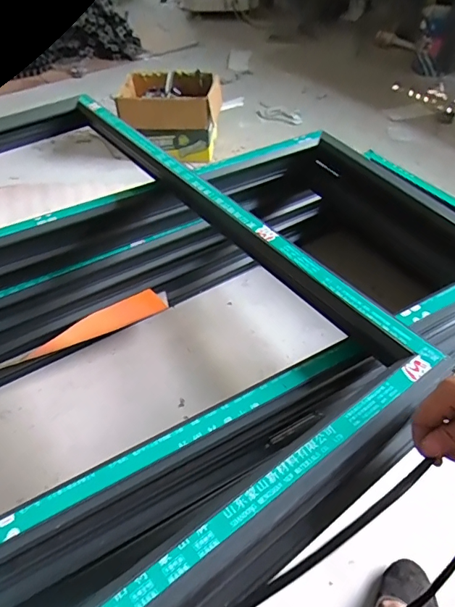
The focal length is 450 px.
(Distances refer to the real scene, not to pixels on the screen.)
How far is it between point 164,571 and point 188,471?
16.5cm

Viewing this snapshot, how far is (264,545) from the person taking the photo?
1.282 ft

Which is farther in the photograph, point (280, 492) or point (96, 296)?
point (96, 296)

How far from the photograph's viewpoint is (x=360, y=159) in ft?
2.967

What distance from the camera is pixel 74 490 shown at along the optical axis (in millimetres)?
459

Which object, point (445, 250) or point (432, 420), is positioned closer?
point (432, 420)

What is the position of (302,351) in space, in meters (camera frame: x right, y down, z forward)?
(0.177, 0.114, 1.060)

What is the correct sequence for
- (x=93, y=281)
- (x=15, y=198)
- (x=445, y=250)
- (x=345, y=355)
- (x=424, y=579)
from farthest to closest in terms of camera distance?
(x=15, y=198) → (x=93, y=281) → (x=445, y=250) → (x=424, y=579) → (x=345, y=355)

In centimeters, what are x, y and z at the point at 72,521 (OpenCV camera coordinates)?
(-15.6, 21.9, 45.2)

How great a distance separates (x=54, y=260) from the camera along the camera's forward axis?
0.868m

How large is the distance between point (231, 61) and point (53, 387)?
2247 millimetres

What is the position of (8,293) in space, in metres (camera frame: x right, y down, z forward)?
(-0.419, -0.019, 0.860)

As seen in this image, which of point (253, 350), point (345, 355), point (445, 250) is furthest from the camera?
point (253, 350)

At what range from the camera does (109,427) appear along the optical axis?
3.181 feet

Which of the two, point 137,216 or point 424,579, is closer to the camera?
point 424,579

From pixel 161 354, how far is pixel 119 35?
6.838ft

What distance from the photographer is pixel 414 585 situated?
0.701m

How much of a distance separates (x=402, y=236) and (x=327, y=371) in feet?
1.442

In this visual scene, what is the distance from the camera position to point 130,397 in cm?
101.2

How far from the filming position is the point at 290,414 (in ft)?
1.856

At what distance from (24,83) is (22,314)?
6.148 feet

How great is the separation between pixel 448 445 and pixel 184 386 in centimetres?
69.5

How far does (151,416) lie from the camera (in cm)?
98.5
